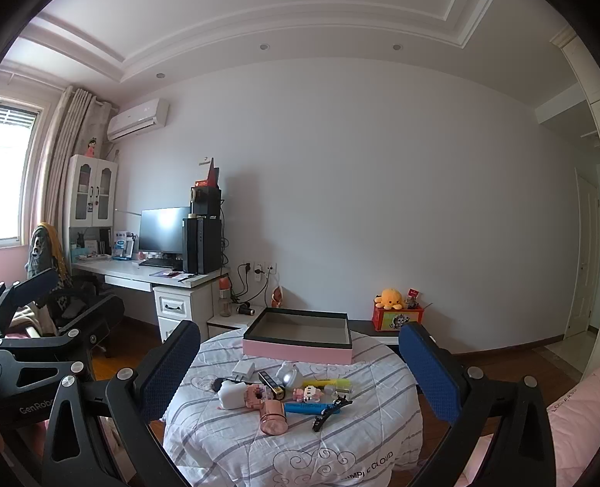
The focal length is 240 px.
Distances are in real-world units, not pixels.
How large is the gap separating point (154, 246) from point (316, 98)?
5.782ft

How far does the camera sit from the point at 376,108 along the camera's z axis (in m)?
1.591

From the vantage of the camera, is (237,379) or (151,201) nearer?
(237,379)

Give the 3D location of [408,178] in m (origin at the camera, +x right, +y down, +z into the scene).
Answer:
(0.793, -0.483, 1.578)

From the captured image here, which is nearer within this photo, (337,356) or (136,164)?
(337,356)

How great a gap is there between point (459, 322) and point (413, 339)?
1.993 meters

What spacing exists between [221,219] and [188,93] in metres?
1.381

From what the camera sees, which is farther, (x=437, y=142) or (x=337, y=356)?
(x=437, y=142)

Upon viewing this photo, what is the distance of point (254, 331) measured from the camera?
645 mm

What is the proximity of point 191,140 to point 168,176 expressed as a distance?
380mm

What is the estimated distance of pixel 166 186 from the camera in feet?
6.032

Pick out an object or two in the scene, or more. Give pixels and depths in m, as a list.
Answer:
- monitor [163,229]: 1.669 m
- round table [240,447]: 0.257 m
- pink box [297,347]: 0.546 m
- black hair clip [331,411]: 0.339 m
- red box [395,320]: 1.410 m
- yellow marker [337,382]: 0.427 m

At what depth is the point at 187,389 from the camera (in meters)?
0.380

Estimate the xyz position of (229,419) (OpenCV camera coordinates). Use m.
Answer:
(-0.121, 0.300, 0.313)

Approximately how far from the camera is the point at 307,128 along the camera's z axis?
166.5cm

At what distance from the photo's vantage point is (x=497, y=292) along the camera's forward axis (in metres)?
1.476

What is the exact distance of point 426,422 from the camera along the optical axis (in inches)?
36.65

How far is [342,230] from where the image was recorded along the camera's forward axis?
1.649m
